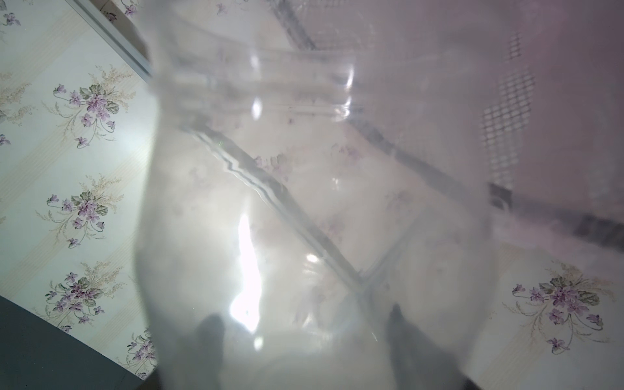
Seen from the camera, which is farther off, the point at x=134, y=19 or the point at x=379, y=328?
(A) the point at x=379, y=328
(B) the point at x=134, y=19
(B) the point at x=134, y=19
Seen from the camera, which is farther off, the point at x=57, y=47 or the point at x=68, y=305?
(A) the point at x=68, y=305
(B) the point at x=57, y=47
(A) the point at x=68, y=305
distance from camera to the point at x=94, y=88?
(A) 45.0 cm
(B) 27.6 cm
(A) 45.0 cm
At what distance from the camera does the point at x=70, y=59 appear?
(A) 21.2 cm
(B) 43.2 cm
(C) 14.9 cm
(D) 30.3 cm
(B) 43.2 cm
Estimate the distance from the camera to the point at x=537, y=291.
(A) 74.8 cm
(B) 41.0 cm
(B) 41.0 cm
